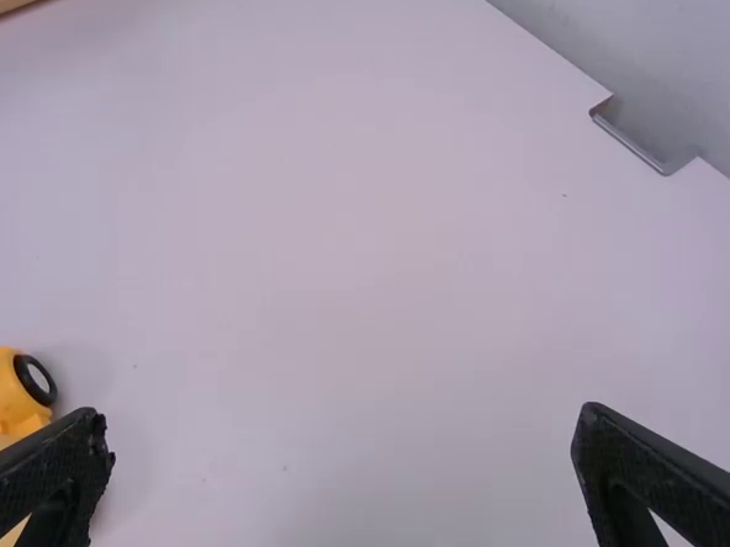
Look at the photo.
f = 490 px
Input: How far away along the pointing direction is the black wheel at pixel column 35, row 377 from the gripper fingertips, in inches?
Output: 4.2
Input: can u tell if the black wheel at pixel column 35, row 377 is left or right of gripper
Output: left
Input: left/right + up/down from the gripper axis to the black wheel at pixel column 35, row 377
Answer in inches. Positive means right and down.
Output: (-5.6, 3.0)
